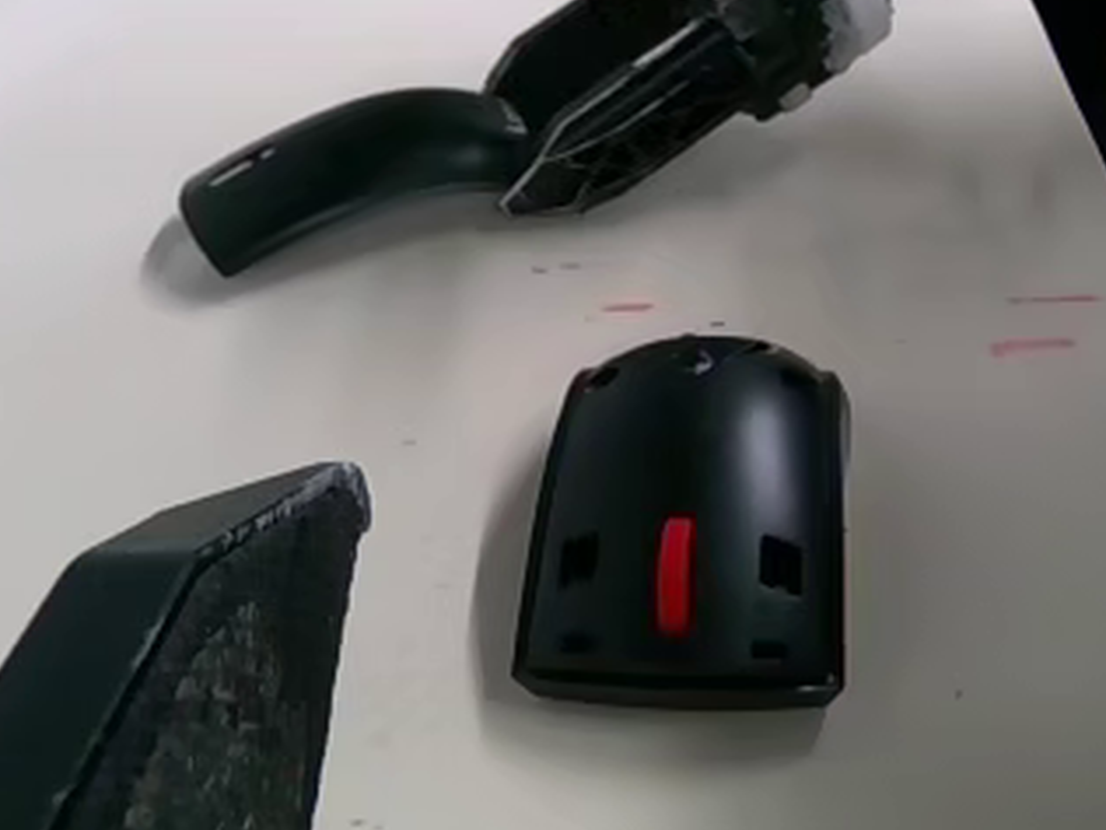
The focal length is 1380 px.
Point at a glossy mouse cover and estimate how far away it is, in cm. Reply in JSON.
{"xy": [684, 565], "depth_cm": 23.7}
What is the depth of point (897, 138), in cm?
41.5
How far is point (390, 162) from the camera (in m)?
0.371
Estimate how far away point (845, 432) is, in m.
0.304
